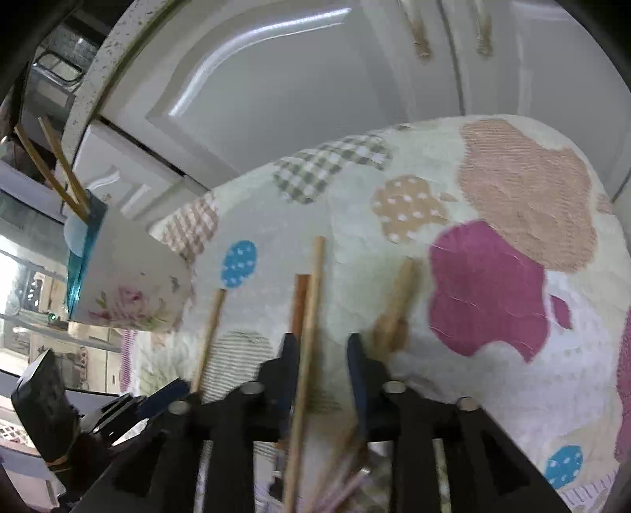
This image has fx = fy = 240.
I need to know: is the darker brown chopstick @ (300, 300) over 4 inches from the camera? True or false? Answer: true
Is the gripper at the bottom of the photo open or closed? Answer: The gripper is open, with a gap between its two fingers.
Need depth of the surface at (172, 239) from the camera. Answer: 10.6 inches
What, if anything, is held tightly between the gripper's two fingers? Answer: Nothing is gripped tightly
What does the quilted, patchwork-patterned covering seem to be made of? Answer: Fabric
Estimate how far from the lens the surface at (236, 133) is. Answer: 11.1 inches
